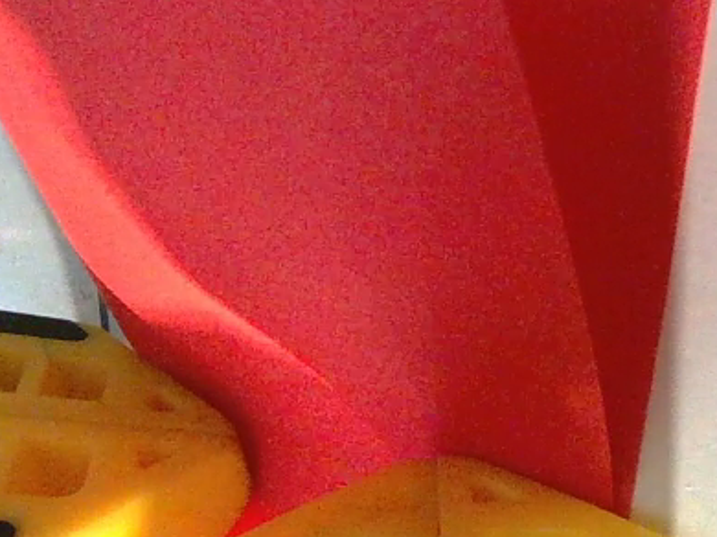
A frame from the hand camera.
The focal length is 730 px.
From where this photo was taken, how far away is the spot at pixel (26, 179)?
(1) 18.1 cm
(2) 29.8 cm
1
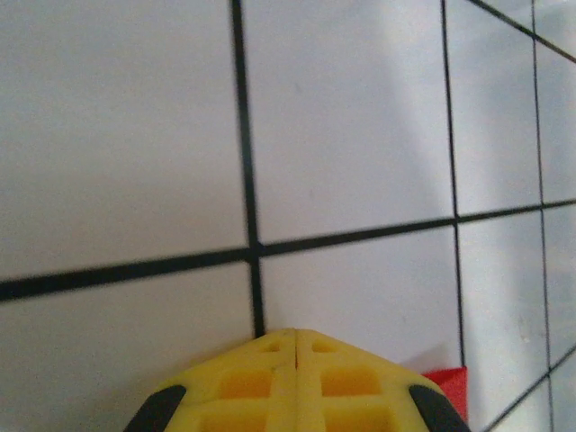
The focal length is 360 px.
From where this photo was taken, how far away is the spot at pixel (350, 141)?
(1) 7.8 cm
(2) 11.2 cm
2
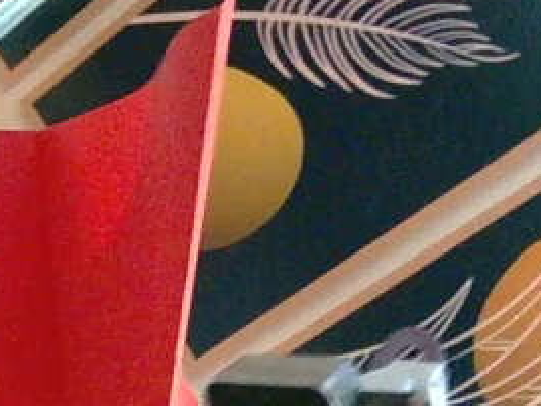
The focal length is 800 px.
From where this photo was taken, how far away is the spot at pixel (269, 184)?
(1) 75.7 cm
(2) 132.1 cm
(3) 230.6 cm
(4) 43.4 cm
1
